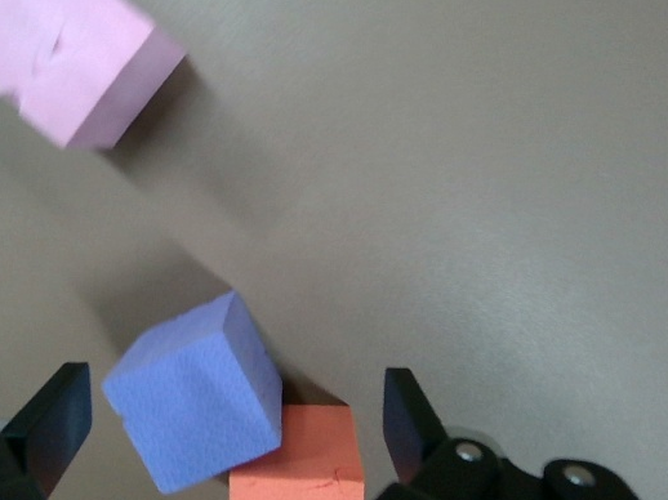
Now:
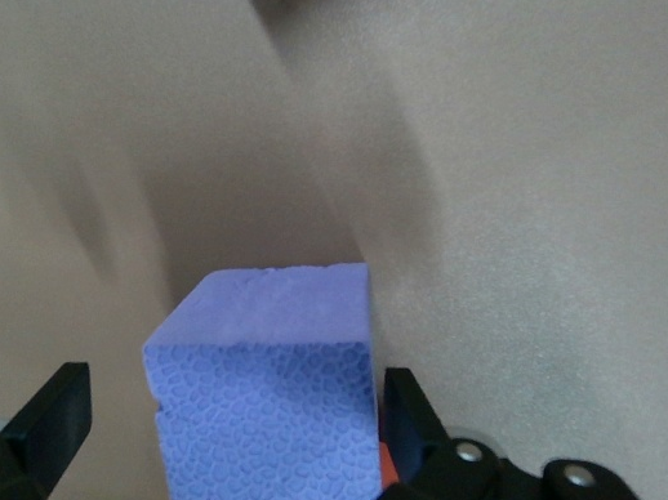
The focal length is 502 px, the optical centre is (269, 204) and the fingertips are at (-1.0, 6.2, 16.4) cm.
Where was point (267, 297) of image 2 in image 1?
[174, 331]
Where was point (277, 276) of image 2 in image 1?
[182, 318]
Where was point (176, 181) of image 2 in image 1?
[97, 279]
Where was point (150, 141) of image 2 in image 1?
[72, 260]
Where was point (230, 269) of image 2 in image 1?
[153, 327]
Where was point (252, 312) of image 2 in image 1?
[164, 342]
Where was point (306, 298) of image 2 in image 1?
[195, 324]
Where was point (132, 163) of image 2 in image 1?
[64, 277]
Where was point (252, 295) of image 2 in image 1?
[165, 334]
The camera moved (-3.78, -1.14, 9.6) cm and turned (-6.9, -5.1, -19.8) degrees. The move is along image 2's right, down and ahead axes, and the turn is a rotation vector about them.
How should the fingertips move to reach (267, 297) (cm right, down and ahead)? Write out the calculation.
Same point in image 1: (174, 331)
Lens distortion: small
Without the rotation = (174, 331) rotated by (6.9, 5.1, 19.8) degrees = (194, 237)
Shift in x = 194 - 267 = -73 px
Pixels from centre = 194 - 269 = -75 px
Depth = (focal length * move right - pixels from centre * move ahead) / shift = (502 * (-3.78) - (-75) * 9.6) / (-73) = (-1897.56 - (-720)) / (-73) = -1177.56 / (-73) = 16.1 cm
Right of the camera = (x - centre x) * depth / focal length = (267 - 269) * 16.1 / 502 = -0.1 cm
Down from the camera = (y - centre y) * depth / focal length = (297 - 204) * 16.1 / 502 = 3.0 cm
From the fingertips = (right, down, depth) - fingertips = (-0.1, 3.0, 16.1) - (-1.0, 6.2, 16.4) = (0.9, -3.2, -0.3) cm
Between the fingers? no
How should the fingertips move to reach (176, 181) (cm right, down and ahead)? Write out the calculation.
Same point in image 1: (97, 279)
Lens distortion: small
Without the rotation = (97, 279) rotated by (6.9, 5.1, 19.8) degrees = (141, 165)
Shift in x = 141 - 176 = -35 px
Pixels from centre = 141 - 269 = -128 px
Depth = (focal length * move right - pixels from centre * move ahead) / shift = (502 * (-3.78) - (-128) * 9.6) / (-35) = (-1897.56 - (-1228.8)) / (-35) = -668.76 / (-35) = 19.1 cm
Right of the camera = (x - centre x) * depth / focal length = (176 - 269) * 19.1 / 502 = -3.5 cm
Down from the camera = (y - centre y) * depth / focal length = (181 - 204) * 19.1 / 502 = -0.9 cm
From the fingertips = (right, down, depth) - fingertips = (-3.5, -0.9, 19.1) - (-1.0, 6.2, 16.4) = (-2.5, -7.1, 2.7) cm
Between the fingers? no
